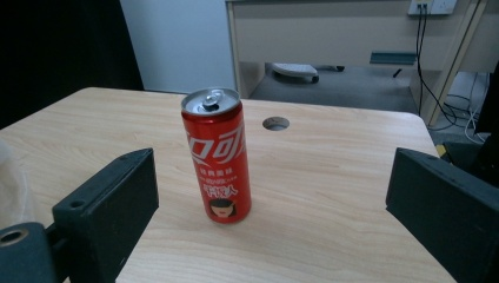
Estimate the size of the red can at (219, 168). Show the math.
Real span: about 15.0 cm
Edge pixels: (208, 88), (228, 223)
Span in pixels = sqrt((228 - 208)^2 + (223 - 88)^2) = 136 px
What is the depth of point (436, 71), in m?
1.330
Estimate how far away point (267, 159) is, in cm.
38.8
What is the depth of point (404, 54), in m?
1.295
